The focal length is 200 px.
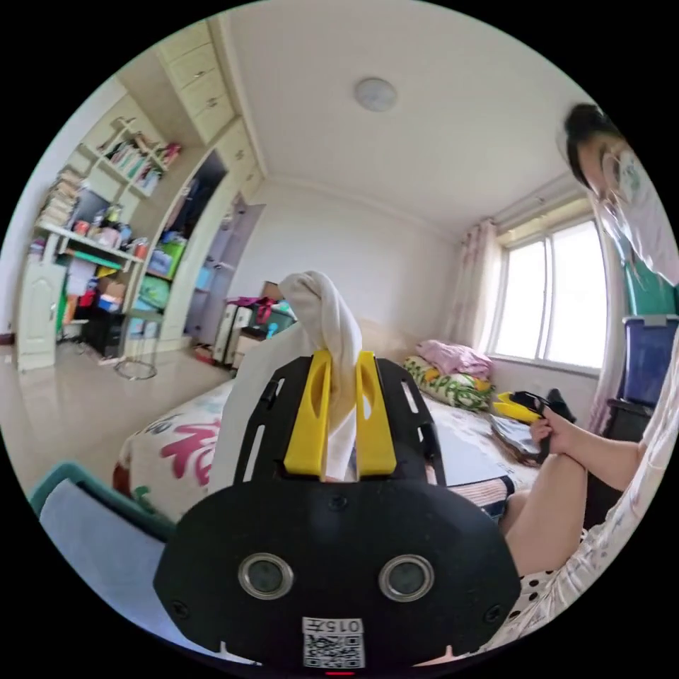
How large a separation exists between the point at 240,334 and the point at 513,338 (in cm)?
353.0

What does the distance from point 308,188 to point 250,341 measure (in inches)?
113.85

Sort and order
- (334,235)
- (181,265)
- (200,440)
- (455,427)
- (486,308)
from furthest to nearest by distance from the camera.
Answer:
(334,235) → (486,308) → (181,265) → (455,427) → (200,440)

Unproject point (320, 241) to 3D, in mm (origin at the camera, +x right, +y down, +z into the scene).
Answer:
(-372, -1745, 2991)

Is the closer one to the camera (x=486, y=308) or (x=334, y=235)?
(x=486, y=308)

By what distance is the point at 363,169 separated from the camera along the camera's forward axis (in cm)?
237.4

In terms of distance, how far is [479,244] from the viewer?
2475 mm

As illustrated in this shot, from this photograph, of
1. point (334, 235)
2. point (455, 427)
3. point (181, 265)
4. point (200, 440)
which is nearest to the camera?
point (200, 440)

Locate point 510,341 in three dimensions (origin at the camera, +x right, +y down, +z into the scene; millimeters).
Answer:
(2220, -78, 2089)

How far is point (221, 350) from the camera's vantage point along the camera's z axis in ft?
8.01

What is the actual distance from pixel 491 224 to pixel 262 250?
3715 mm

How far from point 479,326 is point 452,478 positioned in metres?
2.50

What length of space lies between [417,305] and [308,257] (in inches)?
78.40

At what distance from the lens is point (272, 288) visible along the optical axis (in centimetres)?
293.3

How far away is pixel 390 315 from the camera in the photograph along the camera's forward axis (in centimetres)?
319.1

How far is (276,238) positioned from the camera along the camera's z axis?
9.461ft

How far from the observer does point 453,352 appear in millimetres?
2040

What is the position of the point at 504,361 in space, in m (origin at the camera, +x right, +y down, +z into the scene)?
(1.867, 0.161, 1.850)

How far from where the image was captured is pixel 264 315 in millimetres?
2553

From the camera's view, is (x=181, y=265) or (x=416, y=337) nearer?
(x=181, y=265)

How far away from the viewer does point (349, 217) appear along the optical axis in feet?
9.90

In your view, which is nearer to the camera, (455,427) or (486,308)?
(455,427)

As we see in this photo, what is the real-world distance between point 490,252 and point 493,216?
28.81 inches
